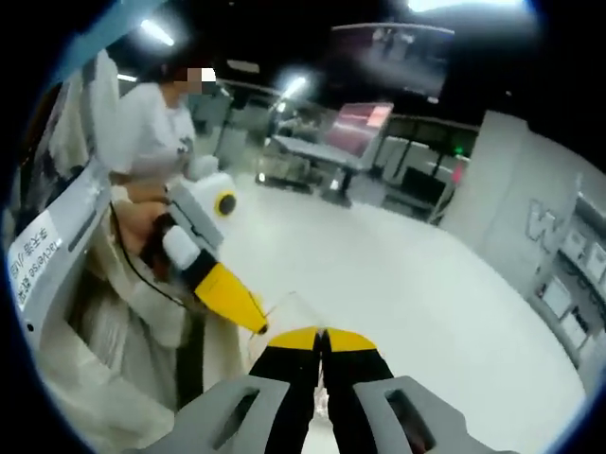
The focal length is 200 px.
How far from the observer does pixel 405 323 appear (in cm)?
22.9

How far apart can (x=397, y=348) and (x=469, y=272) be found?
546mm

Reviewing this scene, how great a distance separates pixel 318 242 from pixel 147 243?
26.2 centimetres

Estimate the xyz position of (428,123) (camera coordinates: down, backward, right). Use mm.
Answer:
(-2259, -3119, 2274)

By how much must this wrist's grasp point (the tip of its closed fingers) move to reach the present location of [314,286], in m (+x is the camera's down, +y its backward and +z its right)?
(0.007, -0.114, -0.012)

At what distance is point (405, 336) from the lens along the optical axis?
207mm

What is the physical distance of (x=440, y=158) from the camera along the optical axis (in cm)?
298.1

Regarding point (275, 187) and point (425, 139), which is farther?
point (425, 139)

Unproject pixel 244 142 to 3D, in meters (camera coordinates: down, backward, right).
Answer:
(-1.760, -3.341, -1.327)

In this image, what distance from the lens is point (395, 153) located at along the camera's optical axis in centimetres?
385.9

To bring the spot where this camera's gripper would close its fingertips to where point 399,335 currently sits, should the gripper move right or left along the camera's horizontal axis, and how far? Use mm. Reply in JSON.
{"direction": "right", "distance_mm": 90}

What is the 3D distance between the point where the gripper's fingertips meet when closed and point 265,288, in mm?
104

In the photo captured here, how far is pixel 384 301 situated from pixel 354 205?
0.461m

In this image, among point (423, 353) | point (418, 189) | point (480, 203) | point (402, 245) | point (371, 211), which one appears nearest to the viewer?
point (423, 353)

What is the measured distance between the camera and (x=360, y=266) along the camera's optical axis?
0.324 metres

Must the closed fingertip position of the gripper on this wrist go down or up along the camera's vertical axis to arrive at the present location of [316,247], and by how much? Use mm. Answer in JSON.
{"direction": "up", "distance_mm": 36}

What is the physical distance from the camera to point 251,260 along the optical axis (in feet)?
0.787

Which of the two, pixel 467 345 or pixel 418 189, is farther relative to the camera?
pixel 418 189

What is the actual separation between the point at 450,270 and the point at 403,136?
4163 mm

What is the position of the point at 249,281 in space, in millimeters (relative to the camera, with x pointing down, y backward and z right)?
(50, -208, -72)

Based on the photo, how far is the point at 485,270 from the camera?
0.643 m

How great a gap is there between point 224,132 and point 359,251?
373.4 cm

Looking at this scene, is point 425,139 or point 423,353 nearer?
point 423,353

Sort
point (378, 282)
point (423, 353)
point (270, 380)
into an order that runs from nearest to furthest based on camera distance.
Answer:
1. point (270, 380)
2. point (423, 353)
3. point (378, 282)

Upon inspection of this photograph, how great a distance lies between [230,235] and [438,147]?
4.019 m

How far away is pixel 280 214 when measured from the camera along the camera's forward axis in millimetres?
394

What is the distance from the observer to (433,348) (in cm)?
19.7
